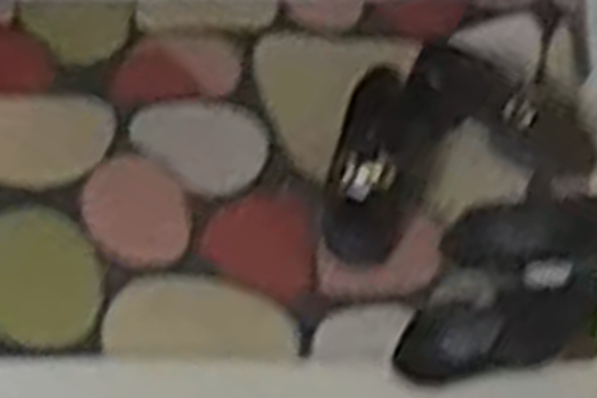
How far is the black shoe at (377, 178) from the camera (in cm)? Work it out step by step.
Opposite edges: (400, 73), (347, 265)
True span across the line of sight ≈ 23.8 cm
Span in the image = sqrt((400 - 347)^2 + (265 - 73)^2) = 199 px
Focal length ≈ 1490 px
Distance from the camera = focal length * true span / span in the image = 1490 * 23.8 / 199 = 178.2 cm
